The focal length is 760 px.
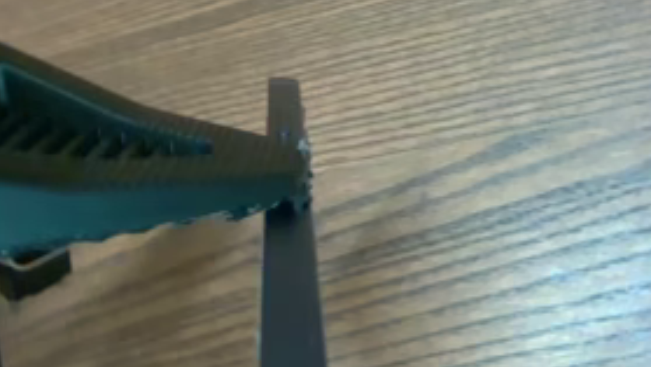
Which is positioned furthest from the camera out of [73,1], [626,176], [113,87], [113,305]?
[73,1]

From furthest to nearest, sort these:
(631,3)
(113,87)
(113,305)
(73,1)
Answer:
(73,1) > (113,87) > (113,305) > (631,3)

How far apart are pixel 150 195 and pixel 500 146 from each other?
7.96 inches

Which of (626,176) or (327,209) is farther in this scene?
(327,209)

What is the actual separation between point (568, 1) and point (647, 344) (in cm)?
13.5

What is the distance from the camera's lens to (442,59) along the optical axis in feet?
1.016

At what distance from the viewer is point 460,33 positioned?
31.1 centimetres

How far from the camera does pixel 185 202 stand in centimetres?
11.2

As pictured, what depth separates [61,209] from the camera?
0.348ft

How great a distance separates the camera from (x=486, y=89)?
11.77 inches

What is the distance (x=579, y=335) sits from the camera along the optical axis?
257 mm

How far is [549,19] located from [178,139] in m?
0.216

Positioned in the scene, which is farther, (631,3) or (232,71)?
(232,71)

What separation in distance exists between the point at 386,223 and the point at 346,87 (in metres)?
0.063

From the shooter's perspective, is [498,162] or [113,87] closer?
[498,162]

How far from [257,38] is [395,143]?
0.085 m

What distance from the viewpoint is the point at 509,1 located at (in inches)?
12.15

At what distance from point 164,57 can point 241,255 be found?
10.9 cm

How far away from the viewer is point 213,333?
30.2cm

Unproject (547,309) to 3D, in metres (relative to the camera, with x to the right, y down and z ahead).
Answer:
(0.078, 0.044, 0.264)

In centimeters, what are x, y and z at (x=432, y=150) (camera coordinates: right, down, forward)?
(4.2, -1.2, 29.8)

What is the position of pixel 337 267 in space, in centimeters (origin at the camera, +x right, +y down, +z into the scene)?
(0.5, 3.3, 29.5)

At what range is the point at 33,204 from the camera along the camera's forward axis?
105 mm
